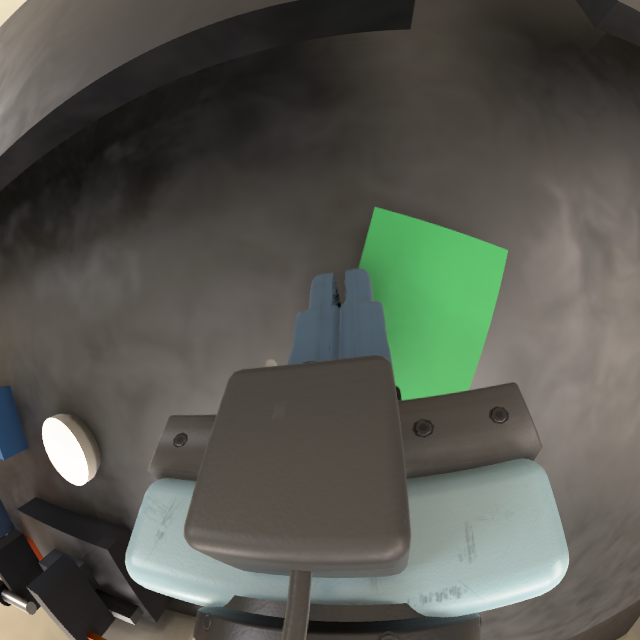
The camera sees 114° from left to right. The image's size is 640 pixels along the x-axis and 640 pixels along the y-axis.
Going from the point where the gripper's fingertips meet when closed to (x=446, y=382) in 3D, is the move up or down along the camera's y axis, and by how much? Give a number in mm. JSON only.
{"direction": "down", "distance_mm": 47}

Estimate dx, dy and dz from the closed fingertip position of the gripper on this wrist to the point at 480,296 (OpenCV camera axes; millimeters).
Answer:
(76, -1, 4)

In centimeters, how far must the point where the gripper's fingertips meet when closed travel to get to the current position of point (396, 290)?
3.0

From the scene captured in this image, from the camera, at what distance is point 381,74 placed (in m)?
0.200

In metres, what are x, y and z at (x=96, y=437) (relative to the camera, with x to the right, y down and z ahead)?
(-0.233, 0.123, 0.262)

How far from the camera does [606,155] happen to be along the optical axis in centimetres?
17.9

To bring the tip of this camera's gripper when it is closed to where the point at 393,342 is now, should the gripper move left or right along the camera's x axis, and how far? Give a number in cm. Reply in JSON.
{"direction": "right", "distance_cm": 2.7}

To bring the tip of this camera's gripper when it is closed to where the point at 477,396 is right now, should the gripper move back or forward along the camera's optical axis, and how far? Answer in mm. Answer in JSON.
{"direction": "back", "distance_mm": 90}

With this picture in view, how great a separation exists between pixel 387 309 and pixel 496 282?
0.065 meters

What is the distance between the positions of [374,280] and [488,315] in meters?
0.068

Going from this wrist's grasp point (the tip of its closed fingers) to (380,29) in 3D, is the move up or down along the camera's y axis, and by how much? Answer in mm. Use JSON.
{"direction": "up", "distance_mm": 137}

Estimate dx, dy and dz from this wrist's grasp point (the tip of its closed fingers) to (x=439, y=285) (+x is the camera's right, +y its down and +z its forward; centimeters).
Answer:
(5.2, -0.6, 0.6)

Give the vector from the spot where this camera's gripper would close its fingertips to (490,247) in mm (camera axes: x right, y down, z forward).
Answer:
(83, -28, 1)

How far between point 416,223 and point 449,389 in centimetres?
9.4

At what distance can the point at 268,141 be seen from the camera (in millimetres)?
216

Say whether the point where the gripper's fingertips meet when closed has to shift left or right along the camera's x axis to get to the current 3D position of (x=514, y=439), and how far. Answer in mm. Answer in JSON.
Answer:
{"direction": "right", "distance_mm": 29}

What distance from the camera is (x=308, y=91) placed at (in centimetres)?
20.9

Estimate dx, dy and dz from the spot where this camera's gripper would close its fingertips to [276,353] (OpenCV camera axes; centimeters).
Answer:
(-4.4, 3.6, 7.2)

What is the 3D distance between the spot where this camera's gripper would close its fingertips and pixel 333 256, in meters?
0.069

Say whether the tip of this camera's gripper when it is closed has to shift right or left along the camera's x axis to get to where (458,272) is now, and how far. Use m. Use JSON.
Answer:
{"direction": "right", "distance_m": 0.063}
